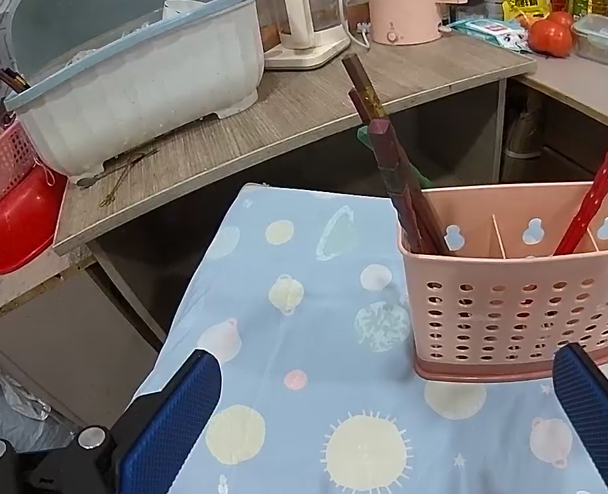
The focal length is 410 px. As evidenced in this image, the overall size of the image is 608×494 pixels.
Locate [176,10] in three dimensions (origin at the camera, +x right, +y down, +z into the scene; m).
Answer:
(-0.221, -0.367, 0.552)

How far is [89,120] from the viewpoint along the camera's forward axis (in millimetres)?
495

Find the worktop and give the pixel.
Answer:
(277, 469)

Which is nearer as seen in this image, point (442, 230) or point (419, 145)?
point (442, 230)

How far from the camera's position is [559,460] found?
0.221 meters

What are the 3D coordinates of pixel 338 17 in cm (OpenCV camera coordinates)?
(4.9, -42.7, 67.6)

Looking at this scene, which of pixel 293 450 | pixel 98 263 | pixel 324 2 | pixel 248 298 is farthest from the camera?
pixel 324 2

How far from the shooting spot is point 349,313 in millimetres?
369

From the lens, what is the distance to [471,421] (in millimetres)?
268

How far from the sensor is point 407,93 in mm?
543

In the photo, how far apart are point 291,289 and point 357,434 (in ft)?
0.530

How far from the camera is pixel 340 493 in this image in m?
0.258

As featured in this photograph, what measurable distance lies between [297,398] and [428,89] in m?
0.457

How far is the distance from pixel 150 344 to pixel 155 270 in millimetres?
160

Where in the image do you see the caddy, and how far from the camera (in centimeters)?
(522, 302), 21.9 centimeters

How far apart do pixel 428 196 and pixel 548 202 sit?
0.274 ft

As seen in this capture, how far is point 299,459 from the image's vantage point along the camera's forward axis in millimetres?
283

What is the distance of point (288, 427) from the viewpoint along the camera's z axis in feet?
0.997

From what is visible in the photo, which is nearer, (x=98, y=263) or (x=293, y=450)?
(x=293, y=450)
